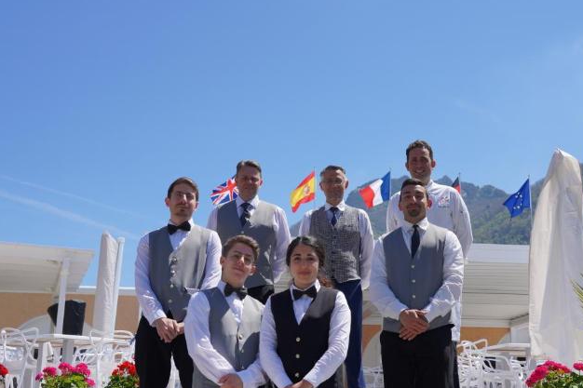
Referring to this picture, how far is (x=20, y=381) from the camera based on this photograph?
298 inches

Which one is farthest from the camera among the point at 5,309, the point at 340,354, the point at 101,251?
the point at 5,309

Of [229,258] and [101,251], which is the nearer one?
[229,258]

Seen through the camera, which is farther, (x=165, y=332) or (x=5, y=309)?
(x=5, y=309)

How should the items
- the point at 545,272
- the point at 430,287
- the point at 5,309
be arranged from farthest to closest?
the point at 5,309 → the point at 545,272 → the point at 430,287

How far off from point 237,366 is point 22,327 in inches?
385

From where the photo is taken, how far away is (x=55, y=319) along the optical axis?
1417 centimetres

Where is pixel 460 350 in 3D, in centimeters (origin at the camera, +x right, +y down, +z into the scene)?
(170, 158, 717)

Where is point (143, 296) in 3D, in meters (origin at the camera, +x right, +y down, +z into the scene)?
(-0.92, 0.64, 4.53)

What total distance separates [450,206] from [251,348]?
2.19m

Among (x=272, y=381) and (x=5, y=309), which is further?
(x=5, y=309)

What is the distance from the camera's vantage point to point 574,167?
6476 mm

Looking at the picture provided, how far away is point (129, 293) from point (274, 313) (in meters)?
18.2

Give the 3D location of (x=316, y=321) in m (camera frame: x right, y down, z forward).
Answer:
(0.13, 0.66, 3.69)

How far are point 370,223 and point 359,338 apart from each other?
3.02 feet

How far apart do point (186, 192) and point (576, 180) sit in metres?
3.68

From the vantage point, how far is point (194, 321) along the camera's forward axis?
375cm

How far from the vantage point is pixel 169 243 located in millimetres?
4627

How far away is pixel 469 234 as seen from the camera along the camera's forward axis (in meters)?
5.27

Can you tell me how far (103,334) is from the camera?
9.66m

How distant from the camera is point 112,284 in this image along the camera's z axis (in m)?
10.8

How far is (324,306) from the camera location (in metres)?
3.74

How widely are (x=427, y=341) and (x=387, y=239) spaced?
2.24 ft
